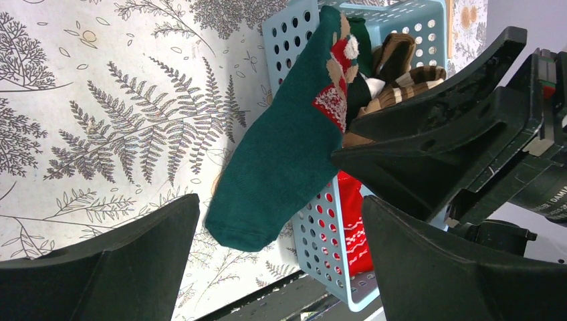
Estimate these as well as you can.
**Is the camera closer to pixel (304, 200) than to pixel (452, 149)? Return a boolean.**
false

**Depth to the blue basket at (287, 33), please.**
239 mm

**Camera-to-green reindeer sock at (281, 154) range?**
237 mm

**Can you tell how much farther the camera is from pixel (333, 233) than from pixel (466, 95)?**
79 mm

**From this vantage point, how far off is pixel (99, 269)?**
70 mm

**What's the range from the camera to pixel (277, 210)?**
267 mm

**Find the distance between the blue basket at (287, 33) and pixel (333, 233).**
176 mm

